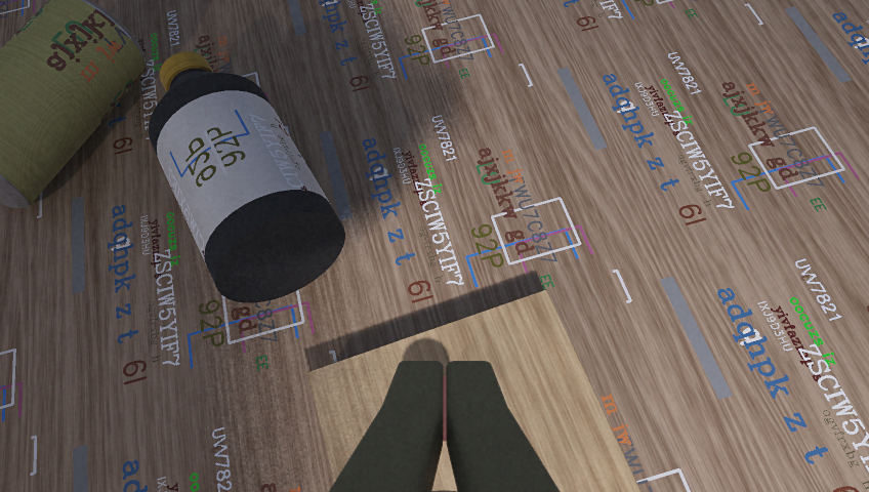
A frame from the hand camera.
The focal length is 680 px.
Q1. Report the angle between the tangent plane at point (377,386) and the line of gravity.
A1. About 90°.

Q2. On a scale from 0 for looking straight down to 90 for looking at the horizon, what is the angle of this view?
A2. About 29°.

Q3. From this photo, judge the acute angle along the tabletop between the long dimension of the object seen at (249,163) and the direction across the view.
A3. About 60°.

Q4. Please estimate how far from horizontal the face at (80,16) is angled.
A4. About 25°.

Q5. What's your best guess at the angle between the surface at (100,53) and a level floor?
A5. About 62°.

